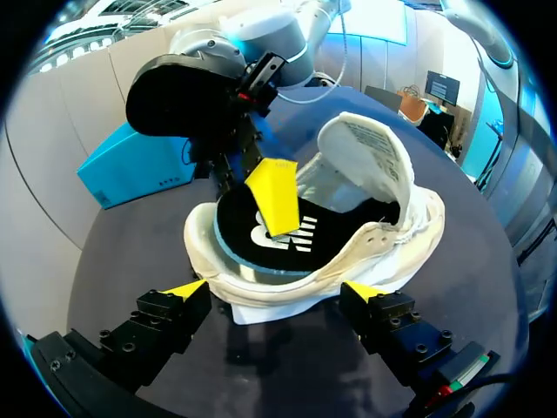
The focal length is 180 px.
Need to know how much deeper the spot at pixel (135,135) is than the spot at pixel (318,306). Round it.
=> 6 cm
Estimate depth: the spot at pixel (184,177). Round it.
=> 32 cm
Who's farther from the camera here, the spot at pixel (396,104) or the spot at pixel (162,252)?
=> The spot at pixel (396,104)
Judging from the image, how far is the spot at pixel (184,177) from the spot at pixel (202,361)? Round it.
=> 31 cm
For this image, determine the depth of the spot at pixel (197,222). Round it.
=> 11 cm
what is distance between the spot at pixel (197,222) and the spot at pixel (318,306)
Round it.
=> 14 cm
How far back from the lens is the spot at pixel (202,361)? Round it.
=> 14 cm
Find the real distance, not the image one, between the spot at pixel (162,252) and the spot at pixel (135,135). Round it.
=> 21 cm
